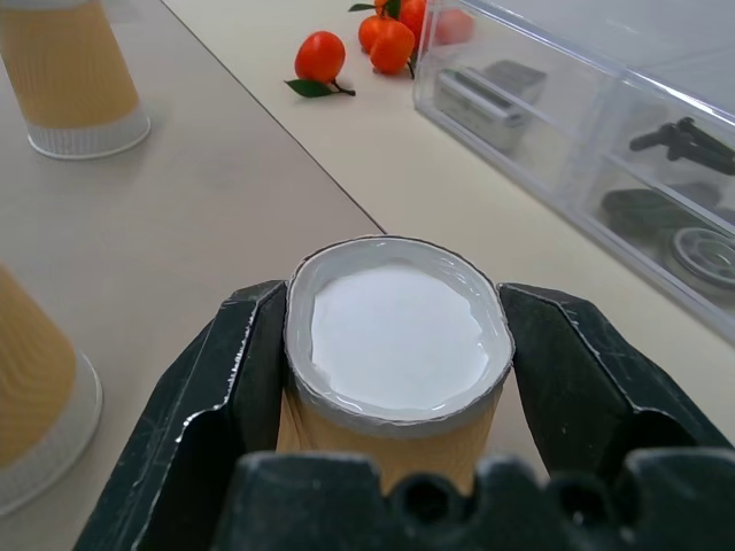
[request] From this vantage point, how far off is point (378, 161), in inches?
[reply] 12.3
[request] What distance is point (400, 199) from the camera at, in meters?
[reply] 0.283
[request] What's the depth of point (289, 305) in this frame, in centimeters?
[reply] 9.8
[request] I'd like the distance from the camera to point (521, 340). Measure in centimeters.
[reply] 9.3
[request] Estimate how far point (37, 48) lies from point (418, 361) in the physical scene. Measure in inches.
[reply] 10.5
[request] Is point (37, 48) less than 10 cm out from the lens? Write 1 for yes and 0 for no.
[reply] 0
